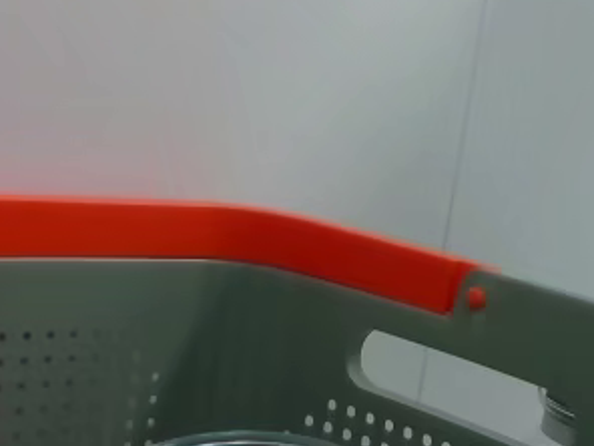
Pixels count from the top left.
How much is the distance from point column 177, row 416 to point column 514, row 177?
A) 151 mm
B) 287 mm
=> B
If I'm looking through this camera, how far away is point column 115, row 125?
A) 1248 mm
B) 1937 mm
C) 805 mm
D) 519 mm
=> D
What distance separates point column 159, row 143 from point column 81, row 346?
A) 29 mm
B) 16 mm
C) 95 mm
D) 52 mm
=> C
